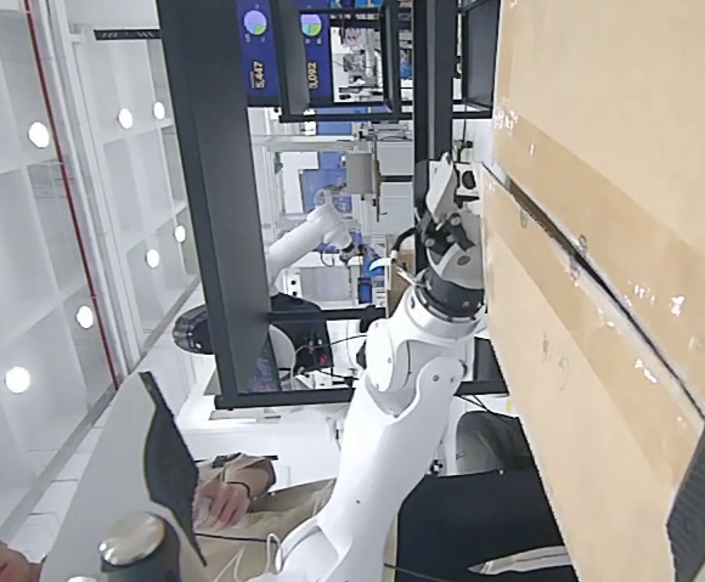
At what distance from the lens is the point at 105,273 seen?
576.2 centimetres

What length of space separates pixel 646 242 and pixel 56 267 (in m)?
6.26

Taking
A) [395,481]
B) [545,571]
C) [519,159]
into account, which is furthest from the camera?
[545,571]

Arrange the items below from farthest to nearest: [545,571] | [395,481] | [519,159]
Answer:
[545,571], [395,481], [519,159]

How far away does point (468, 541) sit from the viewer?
0.84 m

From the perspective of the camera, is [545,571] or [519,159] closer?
[519,159]

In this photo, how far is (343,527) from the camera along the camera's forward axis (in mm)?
627

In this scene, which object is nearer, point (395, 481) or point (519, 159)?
point (519, 159)

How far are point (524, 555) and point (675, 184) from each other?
32.97 inches

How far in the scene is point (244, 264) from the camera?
3.139 feet

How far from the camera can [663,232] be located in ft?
0.44

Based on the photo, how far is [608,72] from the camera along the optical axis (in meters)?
0.17

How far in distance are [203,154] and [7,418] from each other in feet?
16.50

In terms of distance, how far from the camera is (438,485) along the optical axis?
924 millimetres

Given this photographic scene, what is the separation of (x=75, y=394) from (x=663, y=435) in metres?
6.30

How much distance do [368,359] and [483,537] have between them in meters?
0.41

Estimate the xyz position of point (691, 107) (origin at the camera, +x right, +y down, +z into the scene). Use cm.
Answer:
(7.5, -4.1, 12.0)

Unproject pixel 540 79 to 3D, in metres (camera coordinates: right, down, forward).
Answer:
(0.074, -0.086, 0.232)

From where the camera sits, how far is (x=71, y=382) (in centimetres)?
579.0

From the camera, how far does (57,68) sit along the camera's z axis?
540.7 cm

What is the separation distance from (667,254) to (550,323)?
10.3 cm

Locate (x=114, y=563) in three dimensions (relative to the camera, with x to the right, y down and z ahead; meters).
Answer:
(-0.030, 0.035, 0.080)
